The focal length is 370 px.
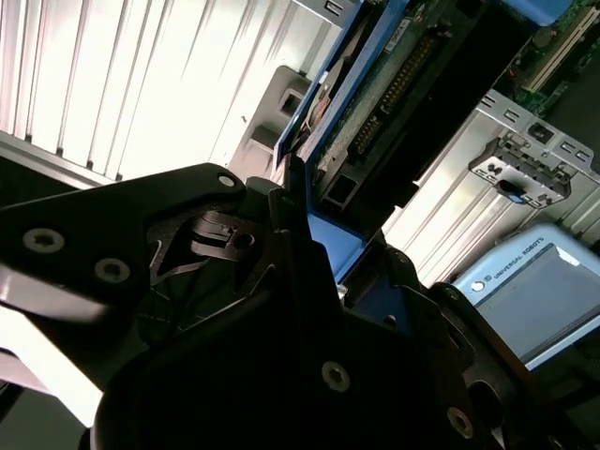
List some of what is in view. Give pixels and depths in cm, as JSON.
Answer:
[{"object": "disk", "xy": [394, 83], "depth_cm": 11.9}]

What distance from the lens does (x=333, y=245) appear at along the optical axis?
0.134 m

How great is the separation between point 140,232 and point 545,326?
0.668 meters

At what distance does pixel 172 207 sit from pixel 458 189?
46.8cm

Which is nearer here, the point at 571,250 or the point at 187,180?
the point at 187,180

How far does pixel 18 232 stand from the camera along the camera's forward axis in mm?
65

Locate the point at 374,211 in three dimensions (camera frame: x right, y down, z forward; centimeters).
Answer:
(2.7, -0.4, 13.4)

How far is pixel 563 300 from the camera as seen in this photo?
541mm

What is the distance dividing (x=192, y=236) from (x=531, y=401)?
0.097 m

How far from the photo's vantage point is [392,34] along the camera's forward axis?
131 millimetres

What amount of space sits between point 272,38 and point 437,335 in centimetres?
39.5

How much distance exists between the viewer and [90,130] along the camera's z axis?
467mm

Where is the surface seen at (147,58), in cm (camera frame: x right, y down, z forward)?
(-17.3, -18.8, 42.1)

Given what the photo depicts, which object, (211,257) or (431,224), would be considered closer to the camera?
(211,257)

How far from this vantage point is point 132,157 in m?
0.483

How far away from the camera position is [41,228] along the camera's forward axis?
0.068 meters

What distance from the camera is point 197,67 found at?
42.4cm

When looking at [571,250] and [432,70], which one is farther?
[571,250]
